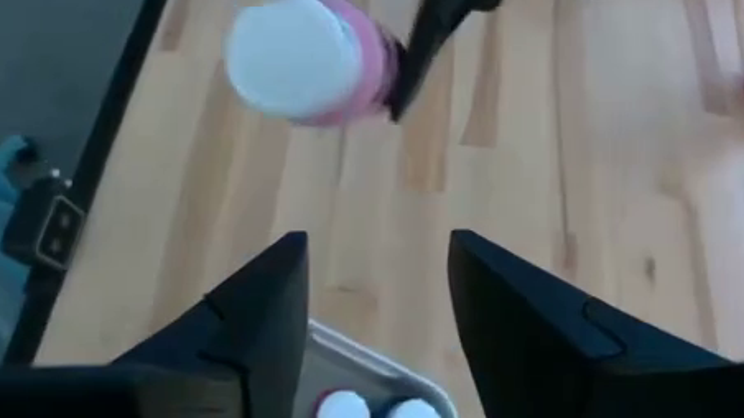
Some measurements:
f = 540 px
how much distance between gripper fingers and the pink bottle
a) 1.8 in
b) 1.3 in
a
